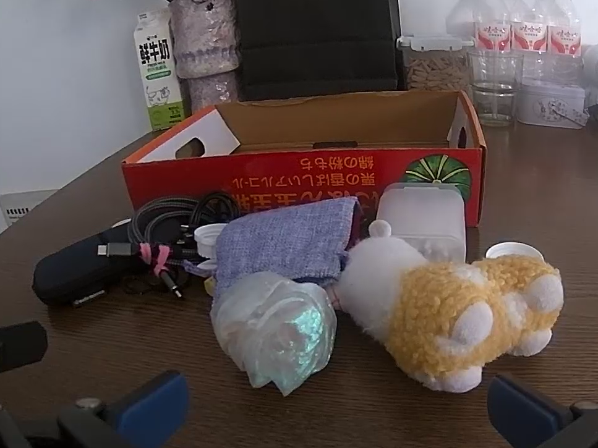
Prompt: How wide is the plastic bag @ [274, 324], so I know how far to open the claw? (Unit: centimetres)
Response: 5.9 cm

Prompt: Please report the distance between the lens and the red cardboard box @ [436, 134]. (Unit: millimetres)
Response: 568 mm

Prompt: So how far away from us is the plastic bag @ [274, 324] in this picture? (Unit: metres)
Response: 0.218 m

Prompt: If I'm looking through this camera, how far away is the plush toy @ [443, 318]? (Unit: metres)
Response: 0.205 m

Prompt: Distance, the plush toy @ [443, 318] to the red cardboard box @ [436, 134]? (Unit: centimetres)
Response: 41.8 cm

